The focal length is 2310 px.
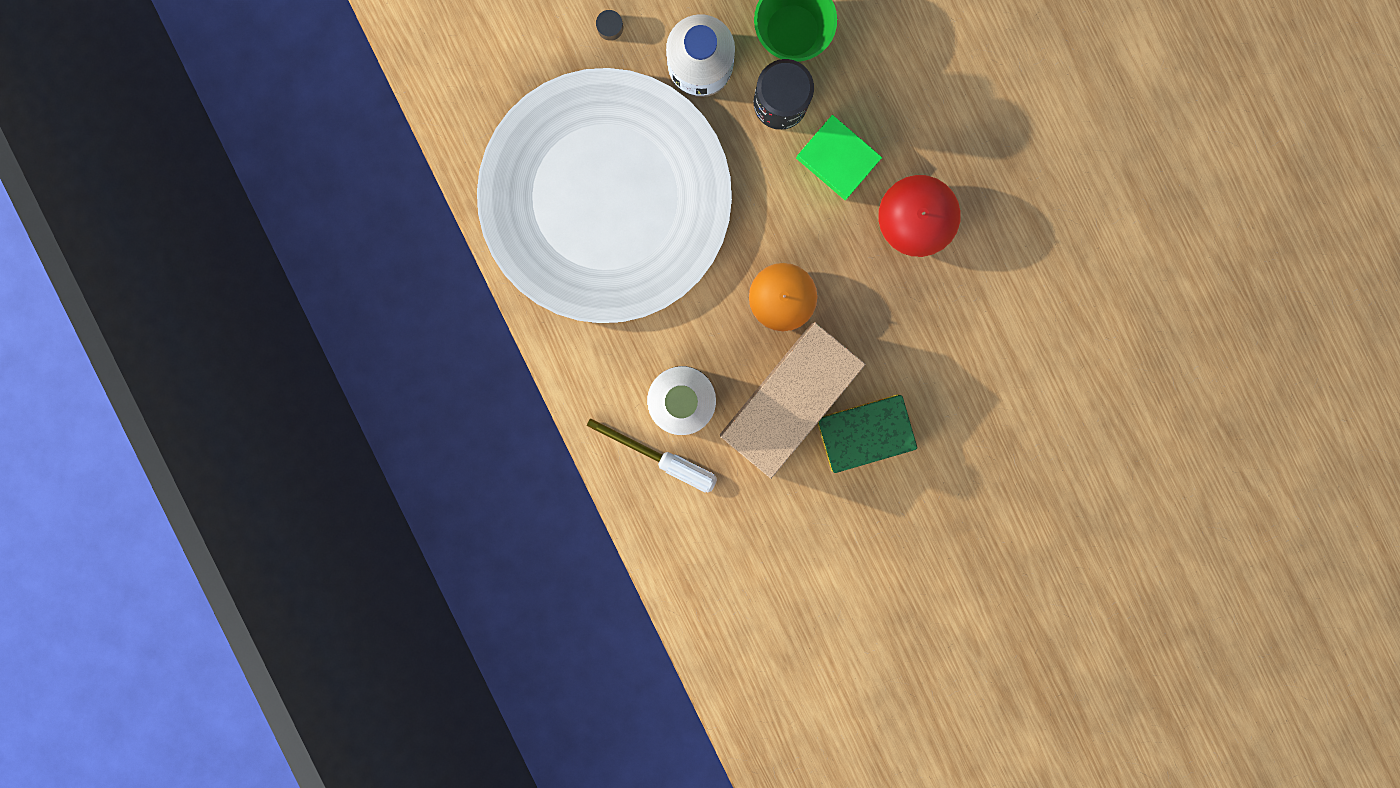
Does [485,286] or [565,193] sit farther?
[485,286]

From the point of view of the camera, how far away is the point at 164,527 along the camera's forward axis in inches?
125.03

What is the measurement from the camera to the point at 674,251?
2.255 metres

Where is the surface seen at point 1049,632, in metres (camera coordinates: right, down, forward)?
(0.343, 0.234, 2.271)

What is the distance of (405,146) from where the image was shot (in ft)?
10.391

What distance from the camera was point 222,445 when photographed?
2.277 m

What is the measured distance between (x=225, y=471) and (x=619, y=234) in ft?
1.461

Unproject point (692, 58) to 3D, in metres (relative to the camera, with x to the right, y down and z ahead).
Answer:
(-0.007, -0.307, 2.116)

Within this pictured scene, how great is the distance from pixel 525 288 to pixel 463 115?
182mm

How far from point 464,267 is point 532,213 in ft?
3.034

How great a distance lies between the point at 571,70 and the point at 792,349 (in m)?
0.354

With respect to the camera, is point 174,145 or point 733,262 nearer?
point 733,262

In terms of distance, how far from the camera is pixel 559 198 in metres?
2.259

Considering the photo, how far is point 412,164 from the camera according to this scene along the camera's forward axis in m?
3.167

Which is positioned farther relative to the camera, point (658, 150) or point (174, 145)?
point (174, 145)

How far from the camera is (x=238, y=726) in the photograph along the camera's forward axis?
318.0 cm

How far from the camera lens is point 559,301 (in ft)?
7.366
